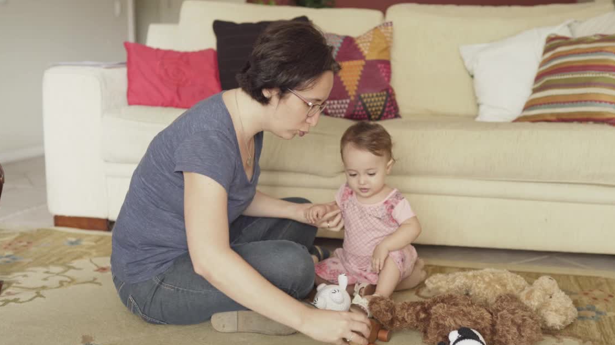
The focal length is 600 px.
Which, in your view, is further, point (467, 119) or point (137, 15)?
point (137, 15)

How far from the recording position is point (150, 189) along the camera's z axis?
1.42 meters

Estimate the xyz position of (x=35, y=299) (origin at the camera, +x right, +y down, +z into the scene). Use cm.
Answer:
(-78, 36, 171)

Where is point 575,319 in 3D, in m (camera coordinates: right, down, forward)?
(0.73, 0.40, 1.61)

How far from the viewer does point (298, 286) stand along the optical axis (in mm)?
1462

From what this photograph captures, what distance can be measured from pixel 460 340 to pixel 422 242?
2.99 ft

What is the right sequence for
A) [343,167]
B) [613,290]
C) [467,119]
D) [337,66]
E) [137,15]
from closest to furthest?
[337,66] < [613,290] < [343,167] < [467,119] < [137,15]

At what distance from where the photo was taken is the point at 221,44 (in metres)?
2.71

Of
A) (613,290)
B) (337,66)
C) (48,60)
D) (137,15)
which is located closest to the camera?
(337,66)

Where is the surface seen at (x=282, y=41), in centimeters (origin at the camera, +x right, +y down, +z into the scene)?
(-5, -27, 122)

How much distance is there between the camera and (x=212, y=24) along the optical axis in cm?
281

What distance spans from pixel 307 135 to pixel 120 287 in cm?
93

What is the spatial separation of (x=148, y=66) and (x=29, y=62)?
2.21 m

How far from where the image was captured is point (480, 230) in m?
2.16

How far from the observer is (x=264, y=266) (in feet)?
4.64

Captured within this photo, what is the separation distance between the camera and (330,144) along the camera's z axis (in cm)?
217

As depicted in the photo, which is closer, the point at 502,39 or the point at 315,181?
the point at 315,181

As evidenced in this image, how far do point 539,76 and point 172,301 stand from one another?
179cm

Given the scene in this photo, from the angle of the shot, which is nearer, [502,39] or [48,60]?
[502,39]

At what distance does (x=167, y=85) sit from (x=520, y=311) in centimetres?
176

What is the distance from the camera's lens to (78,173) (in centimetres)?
246

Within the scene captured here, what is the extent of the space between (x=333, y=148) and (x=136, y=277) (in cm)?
93

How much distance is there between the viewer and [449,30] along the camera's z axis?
2.81 meters
